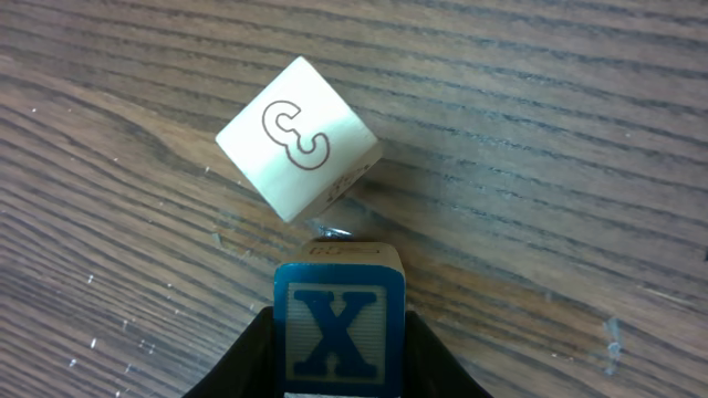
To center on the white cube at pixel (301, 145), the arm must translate left.
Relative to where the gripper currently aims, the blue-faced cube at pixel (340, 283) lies 0 centimetres left and 2 centimetres up.
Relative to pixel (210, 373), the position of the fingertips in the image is higher.
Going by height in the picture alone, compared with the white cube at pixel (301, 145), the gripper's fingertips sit lower.
